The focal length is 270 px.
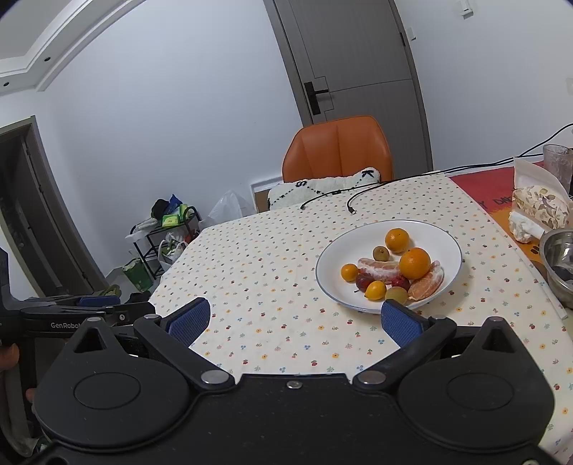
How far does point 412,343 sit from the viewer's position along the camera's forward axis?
72 mm

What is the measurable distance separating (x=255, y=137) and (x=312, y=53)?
0.724 meters

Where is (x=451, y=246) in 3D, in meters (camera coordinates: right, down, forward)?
(0.219, 0.013, 0.330)

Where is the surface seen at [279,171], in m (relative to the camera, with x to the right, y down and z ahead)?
(-0.113, -0.477, 1.901)

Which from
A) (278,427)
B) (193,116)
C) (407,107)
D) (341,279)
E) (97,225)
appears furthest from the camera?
(97,225)

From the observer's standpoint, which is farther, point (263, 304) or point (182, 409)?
point (263, 304)

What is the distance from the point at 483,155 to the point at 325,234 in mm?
1062

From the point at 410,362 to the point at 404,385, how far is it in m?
0.012

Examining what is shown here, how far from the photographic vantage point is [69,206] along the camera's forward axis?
200.0 centimetres

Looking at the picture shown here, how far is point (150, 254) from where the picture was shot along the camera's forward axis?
2.194 m

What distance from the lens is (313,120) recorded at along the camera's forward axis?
1698mm

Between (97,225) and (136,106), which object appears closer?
(136,106)

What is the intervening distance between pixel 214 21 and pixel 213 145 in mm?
962

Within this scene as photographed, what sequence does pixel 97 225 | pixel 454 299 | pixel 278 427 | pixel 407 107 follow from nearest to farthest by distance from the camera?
1. pixel 278 427
2. pixel 454 299
3. pixel 407 107
4. pixel 97 225

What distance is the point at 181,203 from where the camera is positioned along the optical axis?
201.3 centimetres

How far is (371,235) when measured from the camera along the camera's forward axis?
16.96 inches

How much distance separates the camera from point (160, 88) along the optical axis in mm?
1606

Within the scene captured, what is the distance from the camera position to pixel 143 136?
1793 millimetres

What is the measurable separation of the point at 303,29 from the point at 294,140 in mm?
995

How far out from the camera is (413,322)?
96 mm

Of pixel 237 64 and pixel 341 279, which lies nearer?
pixel 341 279

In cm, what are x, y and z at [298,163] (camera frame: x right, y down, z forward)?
(1.6, -31.1, 109.9)

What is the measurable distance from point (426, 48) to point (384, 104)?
0.526 meters
